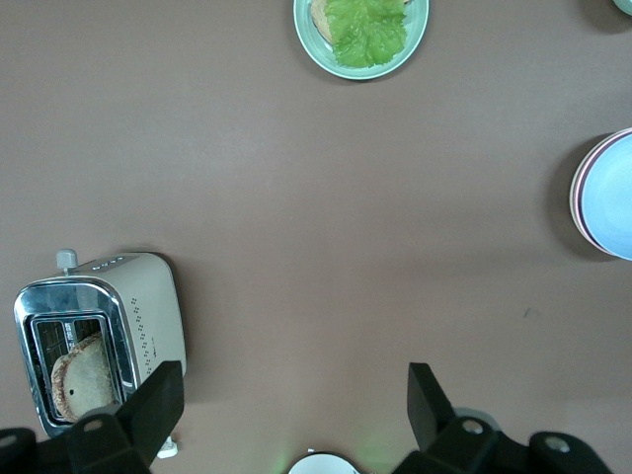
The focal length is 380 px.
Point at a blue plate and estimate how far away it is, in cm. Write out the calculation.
Position in the image: (614, 194)
Endpoints: (606, 147), (606, 250)
Size in pixels = 250 - 147 = 103 px
Actual size ≈ 15.5 cm
Depth = focal length · actual size / size in pixels = 380 · 15.5 / 103 = 57.2 cm
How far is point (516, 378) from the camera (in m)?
0.673
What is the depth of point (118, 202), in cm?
64.7
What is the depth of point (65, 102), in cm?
62.2
